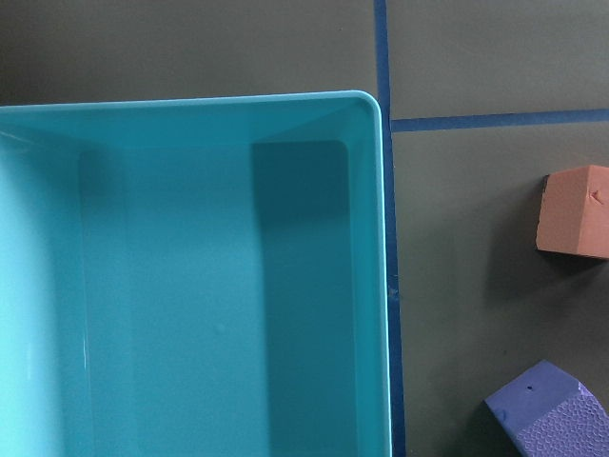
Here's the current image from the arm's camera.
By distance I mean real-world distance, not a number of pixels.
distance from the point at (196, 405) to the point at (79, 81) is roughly 28.6 cm
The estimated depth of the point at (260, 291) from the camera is 36.6 cm.
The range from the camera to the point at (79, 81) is 36.5 cm.
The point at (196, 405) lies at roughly 37.0 cm from the camera.
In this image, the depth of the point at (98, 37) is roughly 36.4 cm.
